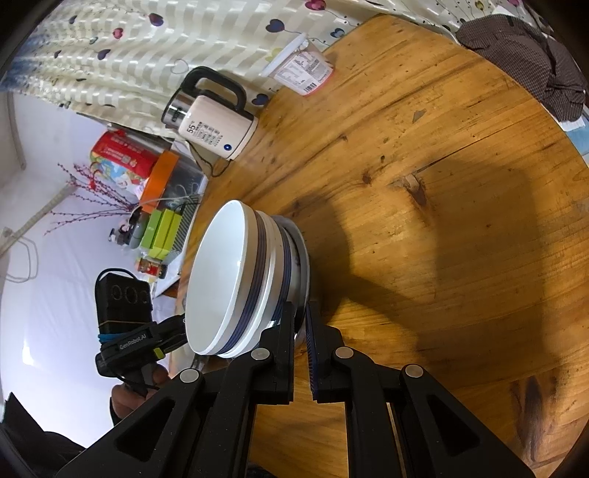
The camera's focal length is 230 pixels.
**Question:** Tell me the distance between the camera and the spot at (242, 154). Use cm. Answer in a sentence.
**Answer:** It's roughly 50.2 centimeters from the lens.

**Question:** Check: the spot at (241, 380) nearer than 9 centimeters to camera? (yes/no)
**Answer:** yes

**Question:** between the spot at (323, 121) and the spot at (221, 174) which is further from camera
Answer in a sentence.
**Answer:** I think the spot at (221, 174).

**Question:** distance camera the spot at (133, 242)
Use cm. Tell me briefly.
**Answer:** Approximately 71.8 centimeters.

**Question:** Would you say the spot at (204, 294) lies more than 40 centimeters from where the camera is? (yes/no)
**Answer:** no

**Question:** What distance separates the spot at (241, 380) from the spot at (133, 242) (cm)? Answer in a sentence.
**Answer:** It's about 89.3 centimeters.

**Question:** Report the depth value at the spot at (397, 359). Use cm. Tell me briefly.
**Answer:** Somewhere near 11.1 centimeters.

